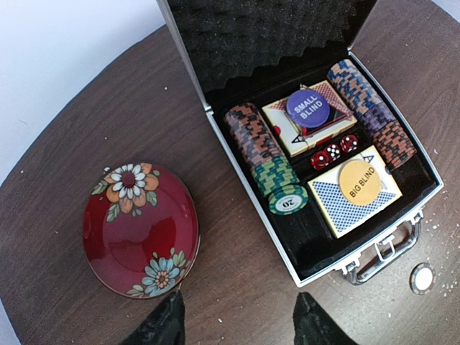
**How big is the gap between the gripper tips and the handle at pixel column 385, row 258?**
20.6 centimetres.

**How big is the gap between the gripper tips and the purple disc at pixel column 307, row 107?**
20.9 centimetres.

**How big is the gap between the gripper tips and the yellow disc at pixel column 358, row 179?**
18.8 centimetres.

**How big is the gap between the gripper tips and the red flowered plate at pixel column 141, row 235?**
20.0 centimetres.

**How big is the gap between the gripper tips and the case?**
21.2 centimetres.

